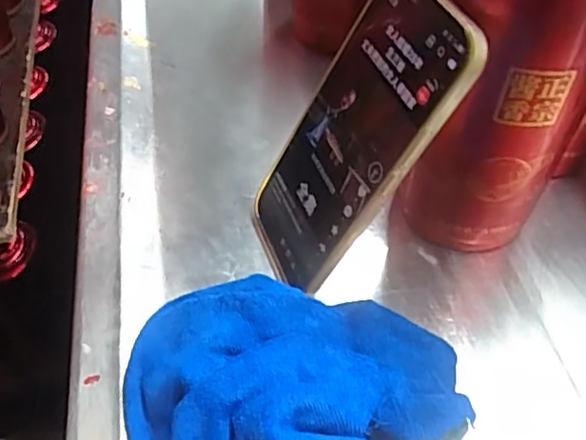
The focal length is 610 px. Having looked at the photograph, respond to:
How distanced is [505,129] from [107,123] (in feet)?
0.856

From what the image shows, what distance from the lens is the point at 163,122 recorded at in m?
0.423

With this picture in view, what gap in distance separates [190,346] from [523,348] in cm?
16.7

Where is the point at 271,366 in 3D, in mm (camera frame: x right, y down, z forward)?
(-9, 60, 249)

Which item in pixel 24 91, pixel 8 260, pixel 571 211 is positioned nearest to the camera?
pixel 571 211

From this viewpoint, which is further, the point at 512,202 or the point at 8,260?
the point at 8,260

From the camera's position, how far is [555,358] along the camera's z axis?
300 mm

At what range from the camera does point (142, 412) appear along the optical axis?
0.273 metres

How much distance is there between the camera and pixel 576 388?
0.958 ft

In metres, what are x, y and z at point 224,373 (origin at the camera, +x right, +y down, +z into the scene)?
(-0.028, 0.063, 0.249)

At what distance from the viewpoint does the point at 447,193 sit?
0.315m

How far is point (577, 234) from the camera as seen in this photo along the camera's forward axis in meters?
0.352

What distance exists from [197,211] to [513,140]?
7.29 inches

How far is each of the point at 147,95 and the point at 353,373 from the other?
0.886 feet

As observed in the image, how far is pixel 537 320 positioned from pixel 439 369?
0.245 feet

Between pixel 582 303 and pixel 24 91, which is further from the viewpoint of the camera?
pixel 24 91

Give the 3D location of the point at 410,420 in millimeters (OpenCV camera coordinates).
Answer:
(49, 84, 254)

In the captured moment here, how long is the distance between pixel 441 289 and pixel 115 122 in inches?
9.36

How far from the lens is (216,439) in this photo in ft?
0.788

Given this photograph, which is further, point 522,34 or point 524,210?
point 524,210

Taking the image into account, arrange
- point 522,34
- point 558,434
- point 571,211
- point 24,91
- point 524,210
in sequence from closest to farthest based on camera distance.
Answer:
point 522,34, point 558,434, point 524,210, point 571,211, point 24,91

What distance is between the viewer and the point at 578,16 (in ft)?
0.748

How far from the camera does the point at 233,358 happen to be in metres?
0.255
